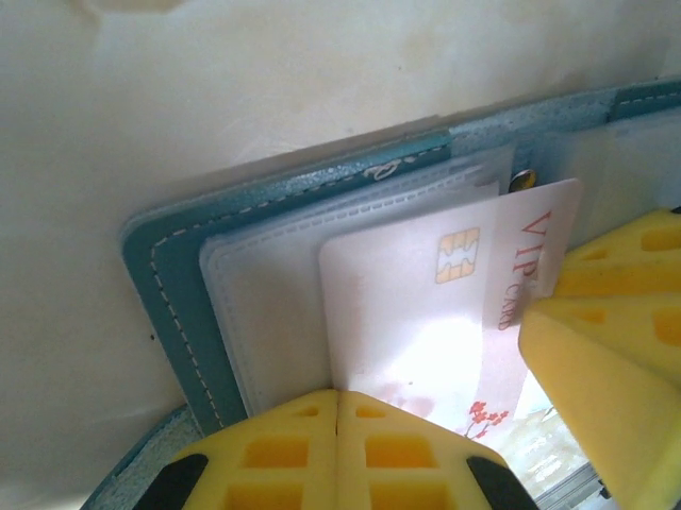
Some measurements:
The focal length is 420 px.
The in-plane displacement between the gripper axis and the pale credit card near <426, 307> amounts to 1.8 centimetres right and 2.6 centimetres up.
